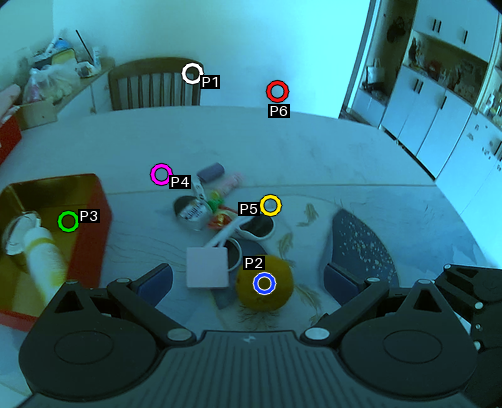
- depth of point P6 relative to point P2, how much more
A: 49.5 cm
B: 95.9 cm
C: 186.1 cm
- B
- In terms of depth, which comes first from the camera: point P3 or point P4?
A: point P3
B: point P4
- A
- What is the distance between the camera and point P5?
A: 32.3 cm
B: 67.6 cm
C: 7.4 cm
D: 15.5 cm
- A
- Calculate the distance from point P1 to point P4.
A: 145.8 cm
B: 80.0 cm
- B
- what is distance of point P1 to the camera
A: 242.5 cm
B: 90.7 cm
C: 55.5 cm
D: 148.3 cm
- B
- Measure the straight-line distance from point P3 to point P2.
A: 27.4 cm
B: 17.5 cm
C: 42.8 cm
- A
